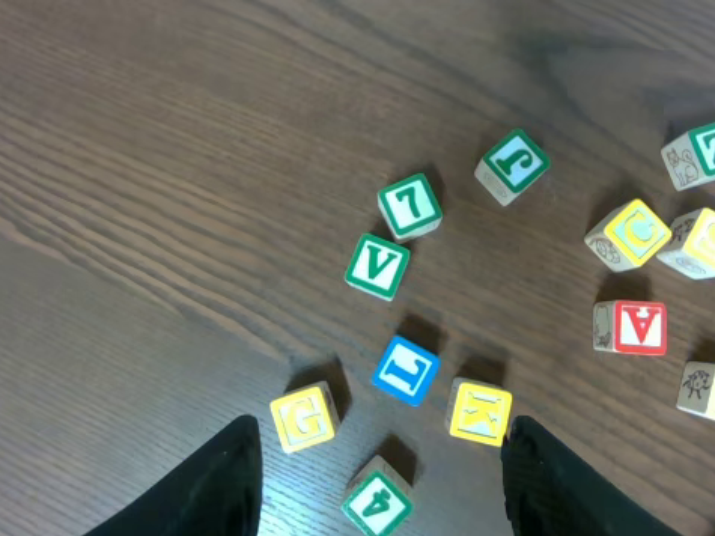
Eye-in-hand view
From the wrist camera, does the yellow block @ column 303, row 411 show up left or right of the gripper?
left

From the wrist camera, does the blue cube @ column 402, row 377 show up left or right of the gripper?
right

Which direction, up or down in its own view, must the hand go to point right at the green cube @ column 377, row 506?
down

After a 4.2 inches push forward along its pointing axis, is the end effector still shy of the blue cube @ column 402, row 377? Reply YES or NO.
YES.

if the hand moves 7.1 inches straight ahead, does it still fall short of the yellow block @ column 303, row 411
Reply YES or NO.
NO.

Would the hand remain short of the green cube @ column 377, row 506 following a 7 inches forward move along its axis? Reply YES or NO.
NO.

